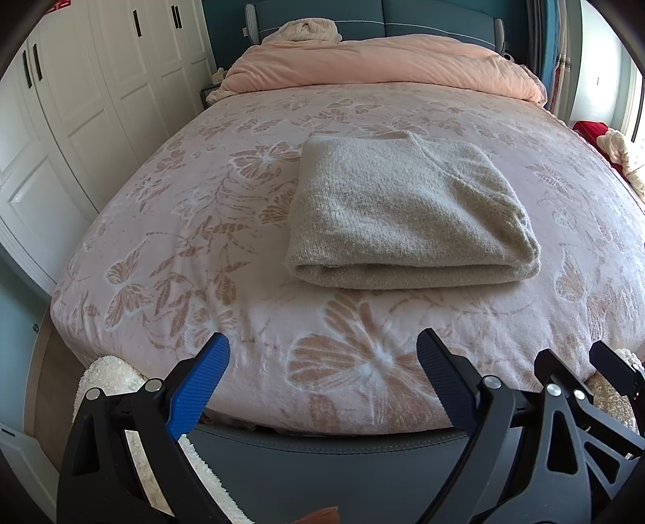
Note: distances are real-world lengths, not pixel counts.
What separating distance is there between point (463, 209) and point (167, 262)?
0.331 m

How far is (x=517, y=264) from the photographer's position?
0.576 ft

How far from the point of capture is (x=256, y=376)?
0.186m

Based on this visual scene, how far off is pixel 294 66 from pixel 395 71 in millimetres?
409

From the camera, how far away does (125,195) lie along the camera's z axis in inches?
15.87

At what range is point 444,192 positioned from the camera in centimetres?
21.7

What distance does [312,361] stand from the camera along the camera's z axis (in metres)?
0.189

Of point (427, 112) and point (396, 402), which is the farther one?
point (427, 112)

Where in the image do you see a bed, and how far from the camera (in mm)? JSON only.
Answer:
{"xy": [169, 226], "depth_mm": 309}

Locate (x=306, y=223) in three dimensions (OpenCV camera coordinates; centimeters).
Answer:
(-1.3, -3.2, 20.4)

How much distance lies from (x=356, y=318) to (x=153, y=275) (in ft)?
0.798

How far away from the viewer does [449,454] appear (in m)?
0.146

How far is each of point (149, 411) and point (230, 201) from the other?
1.037 ft

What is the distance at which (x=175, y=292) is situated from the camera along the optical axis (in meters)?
0.236

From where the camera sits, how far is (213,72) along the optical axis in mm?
1510

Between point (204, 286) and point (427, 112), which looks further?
point (427, 112)

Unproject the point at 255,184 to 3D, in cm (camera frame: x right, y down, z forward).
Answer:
(-9.9, -11.5, 35.0)

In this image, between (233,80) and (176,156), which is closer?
(176,156)
